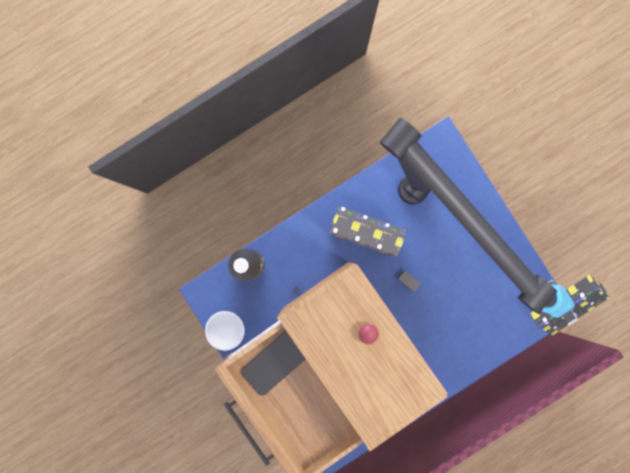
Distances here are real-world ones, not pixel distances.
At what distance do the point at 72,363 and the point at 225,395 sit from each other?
49.6cm

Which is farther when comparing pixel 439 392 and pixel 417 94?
pixel 417 94

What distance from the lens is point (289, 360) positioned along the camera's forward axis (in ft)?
7.481

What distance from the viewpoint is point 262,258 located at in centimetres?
252.1

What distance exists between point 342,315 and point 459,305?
20.55 inches

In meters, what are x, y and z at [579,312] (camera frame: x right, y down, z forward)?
(0.604, 0.174, 2.362)

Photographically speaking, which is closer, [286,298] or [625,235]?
[286,298]

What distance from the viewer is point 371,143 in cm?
327.8

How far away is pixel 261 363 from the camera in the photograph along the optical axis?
228.0cm

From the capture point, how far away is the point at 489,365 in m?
2.577

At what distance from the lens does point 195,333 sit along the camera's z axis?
3267 mm

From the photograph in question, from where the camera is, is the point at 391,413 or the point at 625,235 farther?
the point at 625,235

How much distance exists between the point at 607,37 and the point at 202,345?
1.612 meters

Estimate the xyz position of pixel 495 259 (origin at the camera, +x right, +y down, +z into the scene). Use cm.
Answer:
(36.8, 4.7, 210.6)

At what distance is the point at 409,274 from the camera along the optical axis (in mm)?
2542

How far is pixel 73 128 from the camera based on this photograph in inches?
129.11

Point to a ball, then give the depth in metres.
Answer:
(368,334), 2.111 metres

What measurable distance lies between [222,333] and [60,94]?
3.760 ft

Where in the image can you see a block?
(409, 281)
